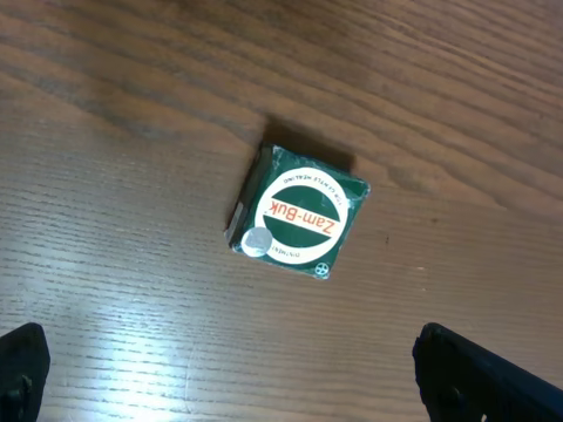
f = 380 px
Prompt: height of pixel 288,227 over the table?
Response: 1.0 inches

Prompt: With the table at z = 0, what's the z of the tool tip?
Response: 5.3 inches

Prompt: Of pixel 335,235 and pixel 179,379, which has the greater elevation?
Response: pixel 335,235

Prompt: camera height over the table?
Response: 8.5 inches

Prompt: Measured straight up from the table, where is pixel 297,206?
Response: 1.0 inches

